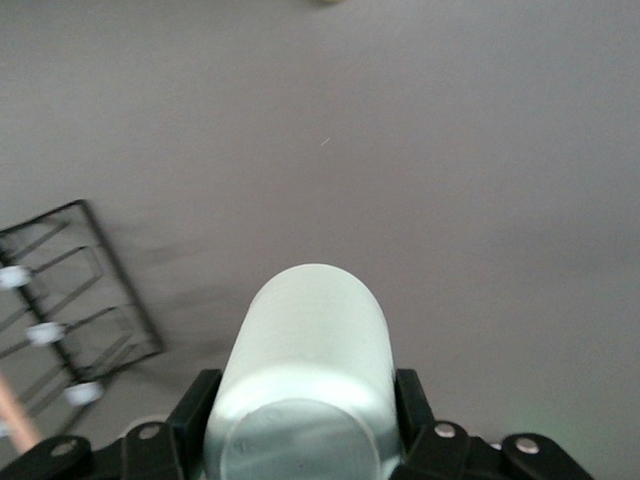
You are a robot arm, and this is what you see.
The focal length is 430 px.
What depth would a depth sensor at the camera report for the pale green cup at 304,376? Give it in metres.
about 0.120m

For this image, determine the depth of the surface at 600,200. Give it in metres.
about 0.549m

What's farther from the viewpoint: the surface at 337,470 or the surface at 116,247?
the surface at 116,247

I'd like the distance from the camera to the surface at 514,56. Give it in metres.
about 0.502m

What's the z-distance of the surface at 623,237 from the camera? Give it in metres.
about 0.563m

